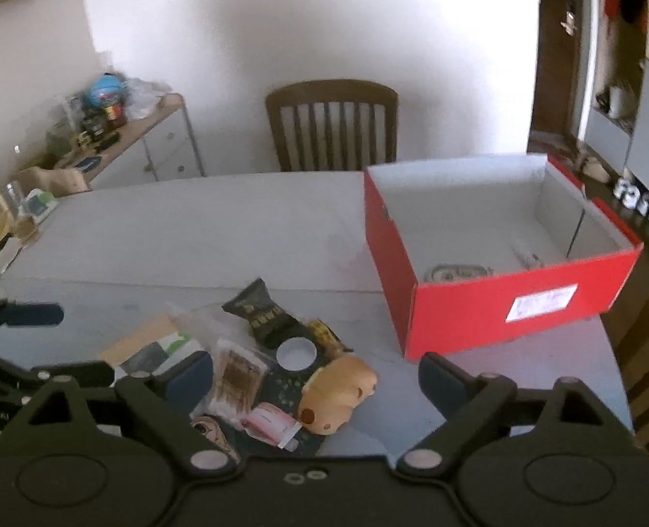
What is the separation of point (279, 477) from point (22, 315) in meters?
0.261

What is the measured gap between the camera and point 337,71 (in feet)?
3.581

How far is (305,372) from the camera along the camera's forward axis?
333 mm

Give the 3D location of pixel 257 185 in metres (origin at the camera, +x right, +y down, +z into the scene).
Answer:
(-0.121, -0.143, 0.639)

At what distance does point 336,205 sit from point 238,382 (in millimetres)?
340

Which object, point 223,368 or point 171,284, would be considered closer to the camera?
point 223,368

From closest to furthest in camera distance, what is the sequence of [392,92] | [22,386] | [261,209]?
[22,386]
[261,209]
[392,92]

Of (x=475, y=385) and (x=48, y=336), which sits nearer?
(x=475, y=385)

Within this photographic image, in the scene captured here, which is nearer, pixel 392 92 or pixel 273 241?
pixel 273 241

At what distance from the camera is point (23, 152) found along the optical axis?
0.742m

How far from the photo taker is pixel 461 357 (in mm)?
334

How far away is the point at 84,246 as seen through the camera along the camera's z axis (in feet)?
1.856

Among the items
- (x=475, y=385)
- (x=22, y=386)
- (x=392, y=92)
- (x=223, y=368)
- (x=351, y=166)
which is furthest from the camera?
(x=351, y=166)

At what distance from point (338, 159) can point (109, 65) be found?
101.4 cm

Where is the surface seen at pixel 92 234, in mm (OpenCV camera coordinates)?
(-449, -59, 593)

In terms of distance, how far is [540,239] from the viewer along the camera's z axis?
17.65 inches

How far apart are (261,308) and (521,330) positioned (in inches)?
10.84

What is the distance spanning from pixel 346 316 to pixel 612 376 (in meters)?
0.313

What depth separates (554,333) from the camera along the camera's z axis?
13.22 inches

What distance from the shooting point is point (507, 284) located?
274mm

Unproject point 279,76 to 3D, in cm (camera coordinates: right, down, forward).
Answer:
(-15.1, -64.8, 112.3)

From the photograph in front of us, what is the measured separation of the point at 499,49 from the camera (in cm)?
93.7

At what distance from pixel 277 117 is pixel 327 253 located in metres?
0.869
